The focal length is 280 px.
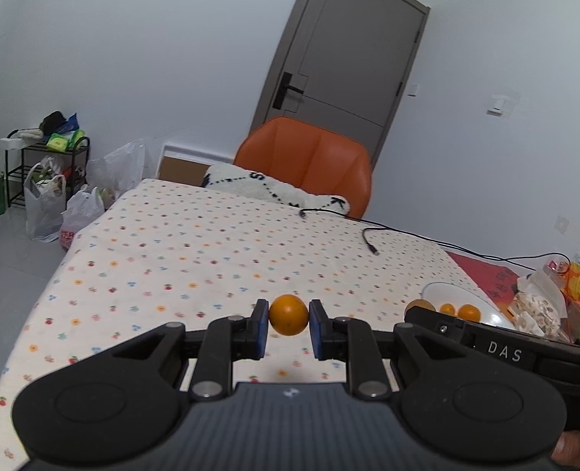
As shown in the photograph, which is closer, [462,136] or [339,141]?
[339,141]

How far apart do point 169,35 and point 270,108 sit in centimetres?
78.8

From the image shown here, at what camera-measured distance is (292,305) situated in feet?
0.460

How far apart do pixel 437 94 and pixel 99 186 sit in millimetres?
2005

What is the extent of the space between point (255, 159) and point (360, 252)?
58.7 centimetres

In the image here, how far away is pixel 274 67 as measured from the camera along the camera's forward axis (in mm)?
1457

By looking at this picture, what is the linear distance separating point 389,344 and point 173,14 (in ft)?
6.076

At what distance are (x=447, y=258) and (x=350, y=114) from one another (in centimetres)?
136.4

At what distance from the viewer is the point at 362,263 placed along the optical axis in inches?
17.66

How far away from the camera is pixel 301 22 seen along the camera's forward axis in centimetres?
133.8

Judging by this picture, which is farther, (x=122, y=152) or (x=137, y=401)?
(x=122, y=152)

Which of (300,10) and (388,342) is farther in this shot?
(300,10)

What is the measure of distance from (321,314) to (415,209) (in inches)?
58.96

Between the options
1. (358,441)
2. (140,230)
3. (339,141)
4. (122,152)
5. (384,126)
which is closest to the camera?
(358,441)

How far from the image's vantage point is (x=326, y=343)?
0.100 meters

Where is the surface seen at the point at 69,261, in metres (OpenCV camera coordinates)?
(-0.228, 0.026, 0.226)

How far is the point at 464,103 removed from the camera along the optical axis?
1.145 m

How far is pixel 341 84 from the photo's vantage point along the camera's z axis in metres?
1.582

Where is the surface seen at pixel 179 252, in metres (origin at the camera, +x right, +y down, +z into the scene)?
(-0.130, 0.019, 0.316)

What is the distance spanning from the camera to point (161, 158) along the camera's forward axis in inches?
59.68

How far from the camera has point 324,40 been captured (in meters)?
1.422

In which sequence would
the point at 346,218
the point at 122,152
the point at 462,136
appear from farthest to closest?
the point at 122,152, the point at 462,136, the point at 346,218

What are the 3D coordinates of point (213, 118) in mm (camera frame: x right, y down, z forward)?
(-457, -701, 1547)
